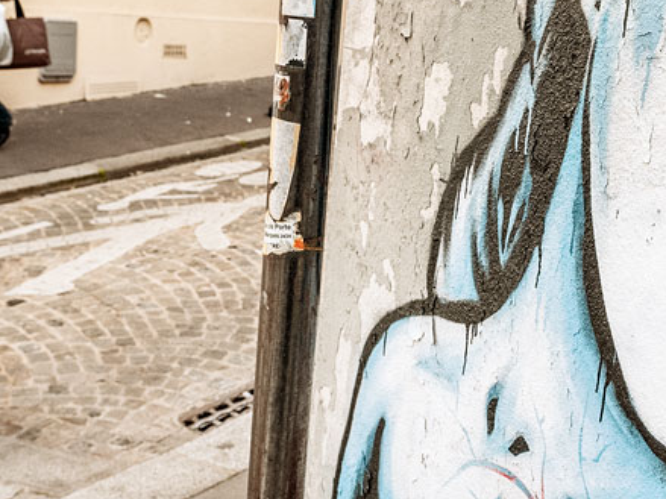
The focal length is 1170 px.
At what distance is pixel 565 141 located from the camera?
6.31 feet

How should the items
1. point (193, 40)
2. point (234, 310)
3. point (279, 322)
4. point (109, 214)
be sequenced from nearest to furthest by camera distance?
point (279, 322)
point (234, 310)
point (109, 214)
point (193, 40)

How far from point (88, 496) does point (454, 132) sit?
277 centimetres

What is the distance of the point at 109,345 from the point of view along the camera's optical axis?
605 cm

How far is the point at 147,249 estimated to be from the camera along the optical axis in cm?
752

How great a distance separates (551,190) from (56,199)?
699cm

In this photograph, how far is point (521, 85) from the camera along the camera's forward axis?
2.01 m

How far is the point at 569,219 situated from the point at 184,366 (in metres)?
4.10

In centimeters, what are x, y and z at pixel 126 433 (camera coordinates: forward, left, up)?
(510, 86, -78)

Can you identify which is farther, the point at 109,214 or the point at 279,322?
the point at 109,214

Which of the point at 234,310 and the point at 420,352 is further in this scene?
the point at 234,310

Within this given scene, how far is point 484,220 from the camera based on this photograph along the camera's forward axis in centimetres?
211

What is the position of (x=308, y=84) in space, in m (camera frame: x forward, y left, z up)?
(2.31, 0.04, 0.32)

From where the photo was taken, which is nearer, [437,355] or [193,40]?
[437,355]

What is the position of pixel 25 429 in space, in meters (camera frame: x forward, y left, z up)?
(5.13, 1.28, -0.76)

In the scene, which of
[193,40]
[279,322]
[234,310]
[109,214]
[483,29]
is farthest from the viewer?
[193,40]

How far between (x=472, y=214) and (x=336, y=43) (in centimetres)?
46

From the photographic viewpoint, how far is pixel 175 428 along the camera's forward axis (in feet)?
16.9

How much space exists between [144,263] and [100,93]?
4.74 metres

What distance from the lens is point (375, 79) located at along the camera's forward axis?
94.8 inches

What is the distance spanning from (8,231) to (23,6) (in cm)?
368

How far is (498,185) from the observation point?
207 cm

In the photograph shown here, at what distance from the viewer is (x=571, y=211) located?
1.92m
